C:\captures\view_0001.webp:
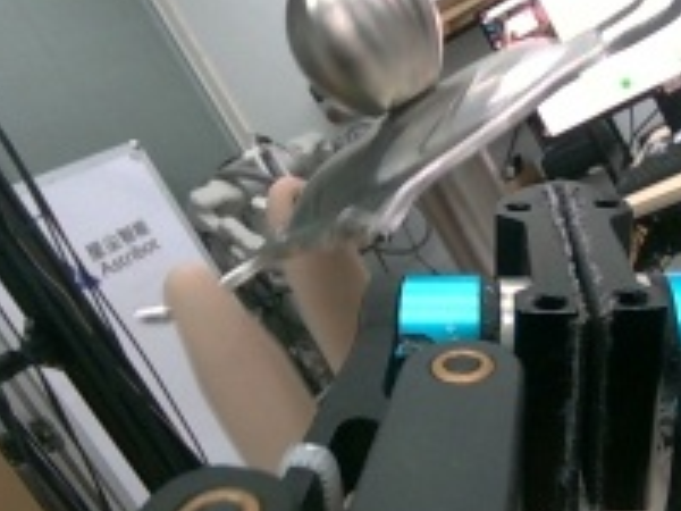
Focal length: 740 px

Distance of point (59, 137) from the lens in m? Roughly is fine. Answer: 2.9 metres
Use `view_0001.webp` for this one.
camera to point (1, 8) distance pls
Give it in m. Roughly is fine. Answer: 3.0 metres
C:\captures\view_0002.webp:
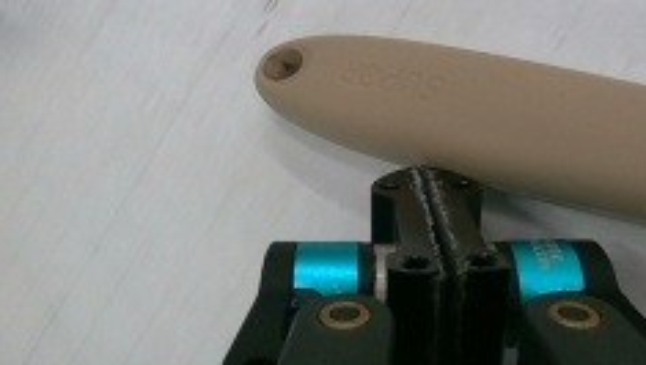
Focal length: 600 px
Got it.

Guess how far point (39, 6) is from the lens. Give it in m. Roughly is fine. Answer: 0.3 metres
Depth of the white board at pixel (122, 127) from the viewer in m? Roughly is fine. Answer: 0.2 metres
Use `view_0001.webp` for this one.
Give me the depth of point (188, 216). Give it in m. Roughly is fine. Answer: 2.9 metres
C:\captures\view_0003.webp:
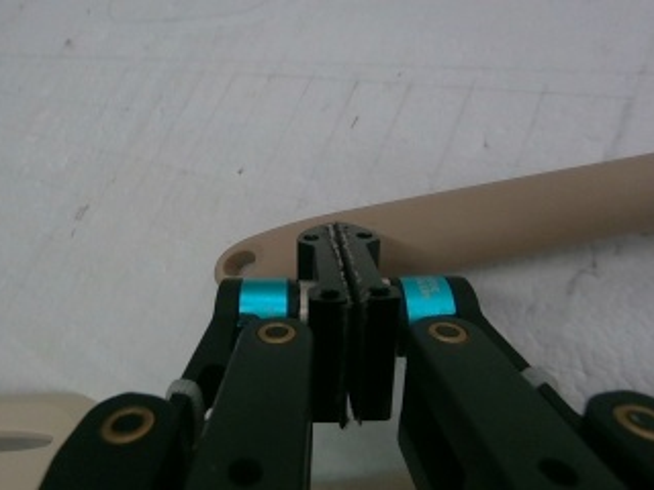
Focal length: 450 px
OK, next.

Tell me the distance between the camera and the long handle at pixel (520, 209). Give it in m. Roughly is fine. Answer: 0.1 metres
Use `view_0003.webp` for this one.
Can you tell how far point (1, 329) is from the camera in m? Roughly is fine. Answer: 0.2 metres
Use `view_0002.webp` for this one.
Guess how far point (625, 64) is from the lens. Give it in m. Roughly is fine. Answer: 0.1 metres
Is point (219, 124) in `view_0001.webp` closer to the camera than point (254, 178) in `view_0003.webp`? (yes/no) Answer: no
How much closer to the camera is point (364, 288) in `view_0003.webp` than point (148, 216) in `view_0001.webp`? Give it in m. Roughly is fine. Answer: 2.4 metres
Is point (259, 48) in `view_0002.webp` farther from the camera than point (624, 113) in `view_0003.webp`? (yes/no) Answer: yes
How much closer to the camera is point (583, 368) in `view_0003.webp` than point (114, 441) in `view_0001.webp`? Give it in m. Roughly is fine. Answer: 1.4 metres
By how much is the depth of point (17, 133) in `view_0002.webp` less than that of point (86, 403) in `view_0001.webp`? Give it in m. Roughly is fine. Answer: 1.3 metres
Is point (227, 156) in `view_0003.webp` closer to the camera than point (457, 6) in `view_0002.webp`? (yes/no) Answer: no
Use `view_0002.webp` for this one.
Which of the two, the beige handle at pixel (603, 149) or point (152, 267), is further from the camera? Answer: point (152, 267)
